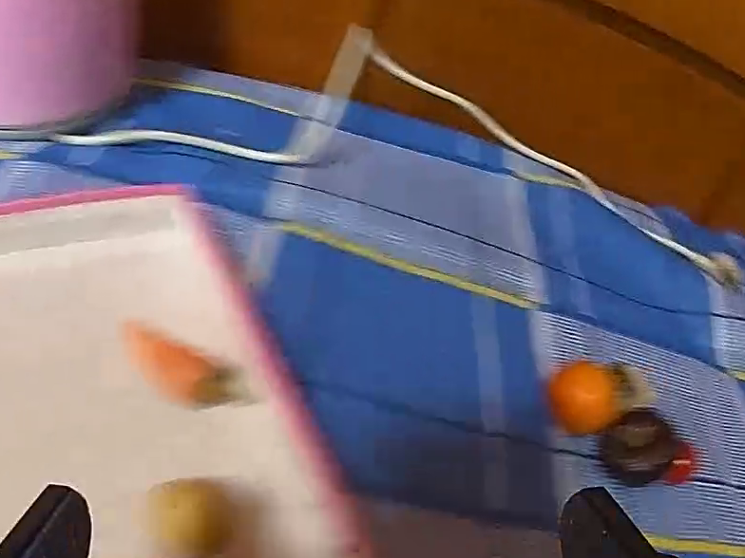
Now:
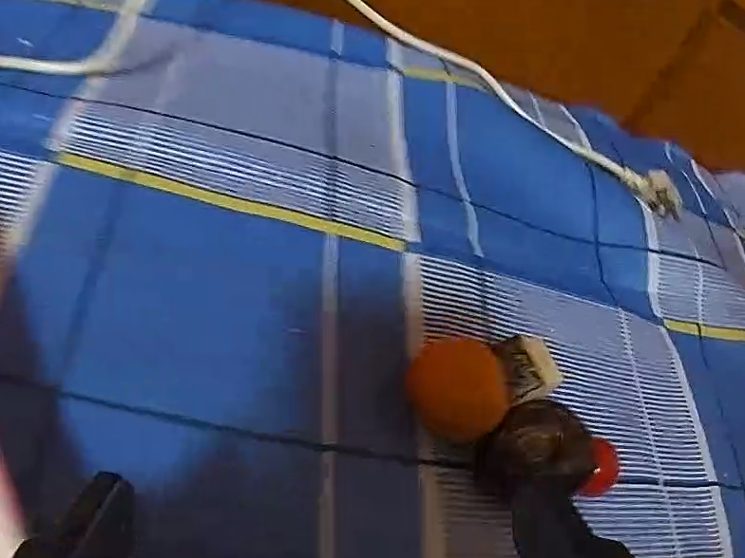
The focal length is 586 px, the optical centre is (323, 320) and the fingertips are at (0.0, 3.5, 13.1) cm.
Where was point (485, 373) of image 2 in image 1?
[598, 385]
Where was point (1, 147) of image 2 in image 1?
[226, 209]
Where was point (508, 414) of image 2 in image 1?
[616, 416]
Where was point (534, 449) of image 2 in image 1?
[635, 439]
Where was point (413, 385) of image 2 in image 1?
[546, 394]
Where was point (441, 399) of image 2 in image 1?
[569, 400]
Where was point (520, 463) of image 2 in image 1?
[625, 448]
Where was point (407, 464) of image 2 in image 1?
[543, 450]
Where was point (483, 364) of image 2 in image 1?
[597, 379]
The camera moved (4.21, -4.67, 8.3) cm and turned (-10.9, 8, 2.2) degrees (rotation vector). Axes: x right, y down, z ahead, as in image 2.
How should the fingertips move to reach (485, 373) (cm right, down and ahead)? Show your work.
In image 1: (598, 385)
Lens distortion: large, but it has little effect on this depth
Corrected for the turn = (598, 385) rotated by (10.9, -8, -2.2) degrees = (503, 264)
Parallax in y = 264 − 373 = -109 px
Pixels from centre = 264 − 320 = -56 px
Depth = (focal length × move down − pixels from centre × move ahead) ÷ parallax = (586 × (-4.67) − (-56) × 8.3) ÷ (-109) = (-2736.62 − (-464.8)) ÷ (-109) = -2271.82 ÷ (-109) = 20.8 cm
Right of the camera = (x − centre x) × depth ÷ focal length = (485 − 323) × 20.8 ÷ 586 = 5.8 cm
Down from the camera = (y − centre y) × depth ÷ focal length = (373 − 320) × 20.8 ÷ 586 = 1.9 cm
From the fingertips = (right, down, depth) − fingertips = (5.8, 1.9, 20.8) − (0.0, 3.5, 13.1) = (5.8, -1.6, 7.7) cm
Is that point where the fingertips would close? no
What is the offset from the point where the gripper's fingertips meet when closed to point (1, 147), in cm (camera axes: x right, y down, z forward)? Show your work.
In image 1: (226, 209)
Lens distortion: too large to triangulate
Depth by eye ≈ 23.0 cm
Right of the camera ≈ -14.7 cm
Down from the camera ≈ -7.9 cm
From the fingertips = (right, down, depth) − fingertips = (-14.7, -7.9, 23.0) − (0.0, 3.5, 13.1) = (-14.7, -11.4, 9.9) cm
Is that point where the fingertips would close? no
